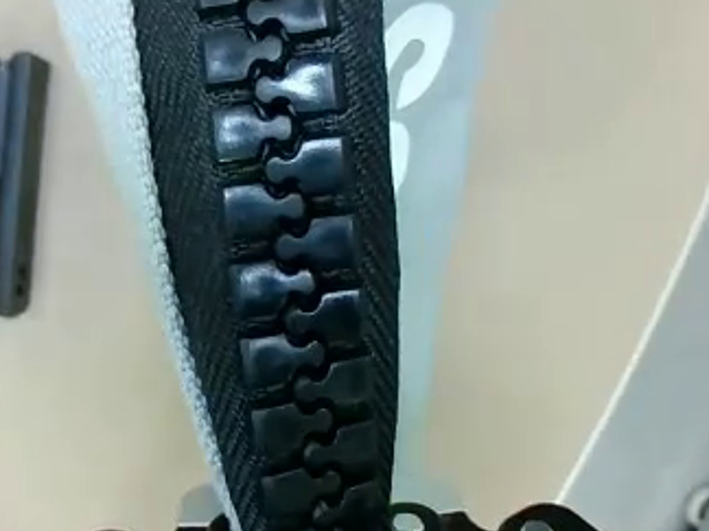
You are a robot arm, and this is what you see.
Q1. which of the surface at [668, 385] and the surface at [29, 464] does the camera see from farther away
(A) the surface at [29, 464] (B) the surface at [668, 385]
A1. (B)

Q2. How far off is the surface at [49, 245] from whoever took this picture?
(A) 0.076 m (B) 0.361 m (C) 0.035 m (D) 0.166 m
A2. (B)

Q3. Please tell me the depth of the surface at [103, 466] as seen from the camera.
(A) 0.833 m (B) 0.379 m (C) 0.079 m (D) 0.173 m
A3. (B)

